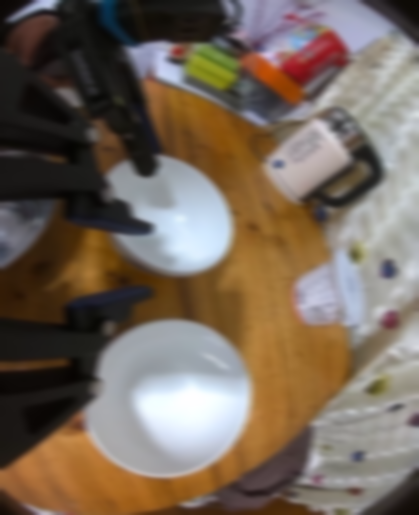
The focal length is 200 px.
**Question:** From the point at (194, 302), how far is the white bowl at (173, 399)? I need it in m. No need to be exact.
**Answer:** Looks like 0.10 m.

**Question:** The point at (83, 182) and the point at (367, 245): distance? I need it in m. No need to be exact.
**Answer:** Somewhere around 0.56 m.

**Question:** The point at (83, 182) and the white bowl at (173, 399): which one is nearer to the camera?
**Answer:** the point at (83, 182)

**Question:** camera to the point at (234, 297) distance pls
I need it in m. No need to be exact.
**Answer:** About 0.23 m.

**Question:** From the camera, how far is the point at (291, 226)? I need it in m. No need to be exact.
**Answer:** Somewhere near 0.37 m.

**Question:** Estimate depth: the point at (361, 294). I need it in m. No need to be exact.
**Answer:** Roughly 0.27 m.

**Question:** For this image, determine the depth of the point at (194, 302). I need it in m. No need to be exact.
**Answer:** Depth: 0.20 m.

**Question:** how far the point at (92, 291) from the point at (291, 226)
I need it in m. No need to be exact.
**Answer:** 0.36 m or so.

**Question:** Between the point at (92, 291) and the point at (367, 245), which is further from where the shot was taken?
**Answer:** The point at (367, 245), it's more distant.

